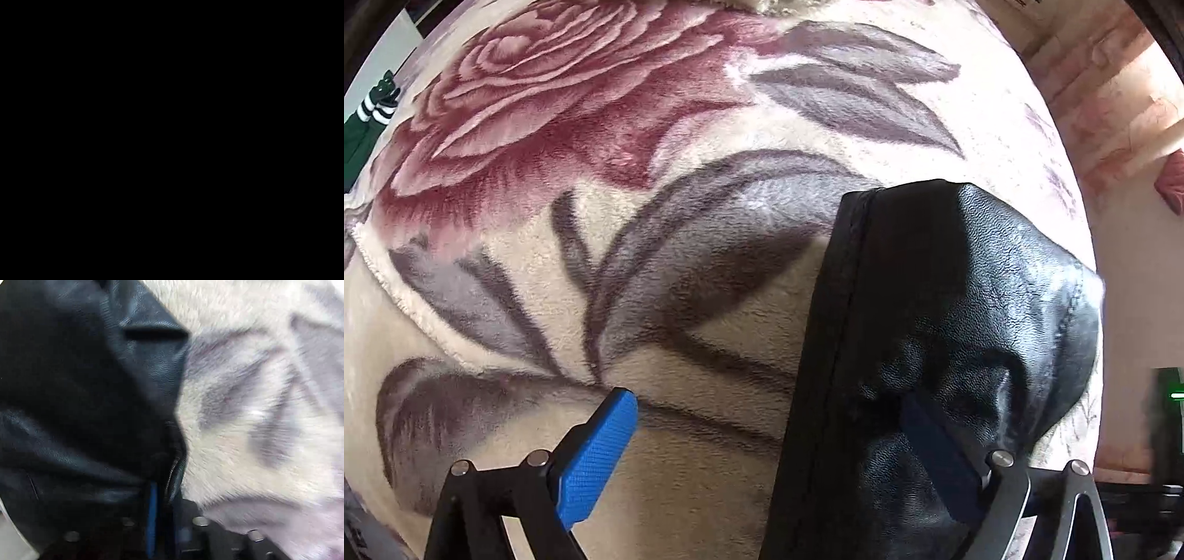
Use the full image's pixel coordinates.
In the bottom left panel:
Looking at this photo, what's the depth of point <110, 313>, in mm? Roughly is fine.
=> 102 mm
Can you measure point <221, 512> to point <160, 328>, in mm? Roughly is fine.
=> 131 mm
Estimate the distance that separates point <86, 314> and point <227, 519>. Measure in mm. Roughly is fine.
=> 176 mm
Let me check the distance from point <110, 313> to point <174, 444>. Measure in mm. Roughly is fine.
=> 98 mm
Can you tell how far point <86, 314> is from the camera, in mm? Roughly is fine.
=> 100 mm
How far into the scene is point <174, 444>, counting from the camera, in mm? Roughly is fine.
=> 112 mm
Can you tell how far point <246, 512> is from the camera, in mm? Roughly is fine.
=> 109 mm
Compute the depth of point <221, 512> in camera coordinates. Measure in mm. Roughly is fine.
=> 113 mm
